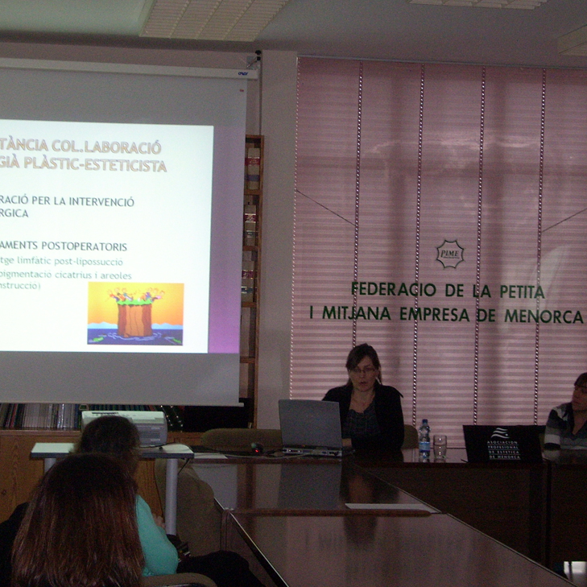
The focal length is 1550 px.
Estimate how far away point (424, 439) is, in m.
7.526
